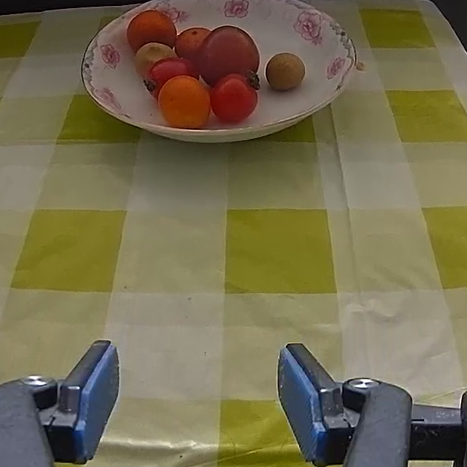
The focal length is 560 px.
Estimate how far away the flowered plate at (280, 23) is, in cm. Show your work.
Real size ≈ 17.7 cm
Edge pixels: (83, 65), (356, 65)
Size in the image = 356 − 83 = 273 px
Distance = focal length × real size ÷ size in the image = 560 × 17.7 ÷ 273 = 36.3 cm
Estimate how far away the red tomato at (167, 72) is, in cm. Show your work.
Real size ≈ 3.3 cm
Edge pixels: (145, 82), (192, 63)
Size in the image = √((192 − 145)² + (82 − 63)²) = 51 px
Distance = focal length × real size ÷ size in the image = 560 × 3.3 ÷ 51 = 36.2 cm
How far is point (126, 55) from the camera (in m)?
0.39
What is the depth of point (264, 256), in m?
0.28
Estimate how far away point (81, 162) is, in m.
0.34
